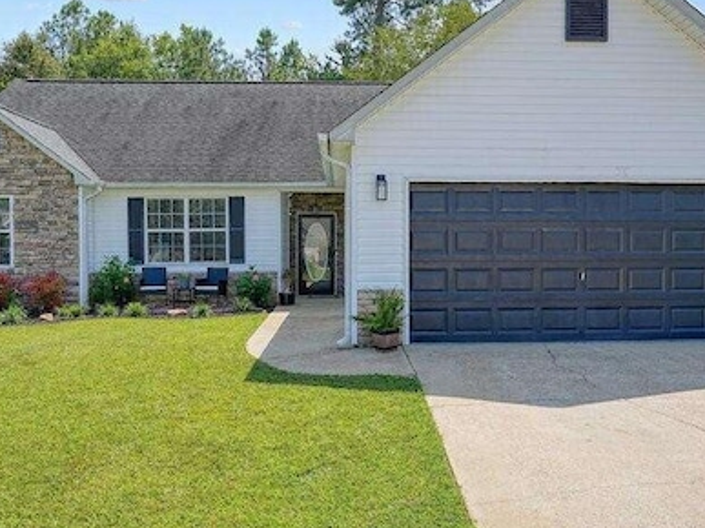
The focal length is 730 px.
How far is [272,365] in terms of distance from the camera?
384 inches

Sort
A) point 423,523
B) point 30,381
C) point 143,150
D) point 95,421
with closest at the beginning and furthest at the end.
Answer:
1. point 423,523
2. point 95,421
3. point 30,381
4. point 143,150

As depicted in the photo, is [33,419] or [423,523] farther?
[33,419]

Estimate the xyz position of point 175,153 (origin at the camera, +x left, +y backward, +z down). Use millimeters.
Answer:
(4262, -17598, -2668)

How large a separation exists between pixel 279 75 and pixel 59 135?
36.2 meters

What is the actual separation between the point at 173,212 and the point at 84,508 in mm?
12456

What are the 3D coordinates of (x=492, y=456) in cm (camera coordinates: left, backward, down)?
(-115, -611, 157)

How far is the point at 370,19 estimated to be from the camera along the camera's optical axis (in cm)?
4203

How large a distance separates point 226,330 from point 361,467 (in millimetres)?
7483

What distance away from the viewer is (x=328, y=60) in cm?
4536

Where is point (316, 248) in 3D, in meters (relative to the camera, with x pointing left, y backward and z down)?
(0.92, -18.50, -0.40)

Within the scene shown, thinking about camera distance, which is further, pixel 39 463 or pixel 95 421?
pixel 95 421

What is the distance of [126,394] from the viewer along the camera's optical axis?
8190 millimetres

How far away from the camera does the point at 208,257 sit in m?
17.0

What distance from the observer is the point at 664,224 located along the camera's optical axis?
11239mm

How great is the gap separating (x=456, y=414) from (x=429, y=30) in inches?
1249

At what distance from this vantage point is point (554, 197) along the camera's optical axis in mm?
11142

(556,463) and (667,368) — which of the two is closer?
(556,463)

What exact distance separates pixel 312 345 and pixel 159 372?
107 inches

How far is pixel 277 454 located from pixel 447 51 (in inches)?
264

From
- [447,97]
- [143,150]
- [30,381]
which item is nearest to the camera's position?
[30,381]

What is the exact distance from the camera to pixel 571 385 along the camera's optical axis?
8.60m

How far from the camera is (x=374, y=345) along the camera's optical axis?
10.8 meters
